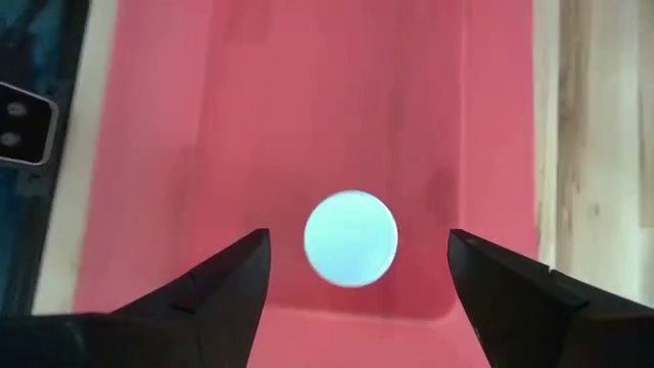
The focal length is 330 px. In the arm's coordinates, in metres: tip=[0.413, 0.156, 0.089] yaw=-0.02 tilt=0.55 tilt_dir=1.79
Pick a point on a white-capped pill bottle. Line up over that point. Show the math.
White-capped pill bottle: at (351, 237)
Where the gripper would land: (367, 241)
Offset right in the picture ~ -0.007 m
Offset up in the picture ~ 0.001 m
Picture right, in the arm's axes = (cos(yaw), sin(yaw)) = (cos(-0.02), sin(-0.02)) = (1.000, -0.020)
Picture up, in the arm's axes = (-sin(yaw), cos(yaw)) = (0.020, 1.000)
Move = offset right * picture right + offset up * picture up = -0.007 * (1.000, -0.020) + 0.001 * (0.020, 1.000) = (-0.007, 0.001) m
New position = tip + move = (0.413, 0.156) + (-0.007, 0.001) = (0.406, 0.157) m
Length of the move = sqrt((-0.007)**2 + 0.001**2) = 0.007 m
Lined up before the move (within 0.02 m)? 0.007 < 0.02, so yes
